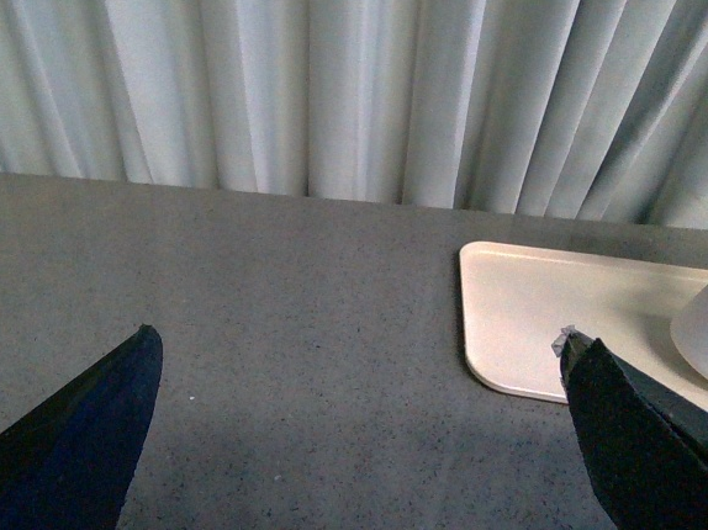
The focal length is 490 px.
the plate at column 523, row 309 lateral displacement	right: 202 mm
TCP to the plate at column 523, row 309 along tool axis	313 mm
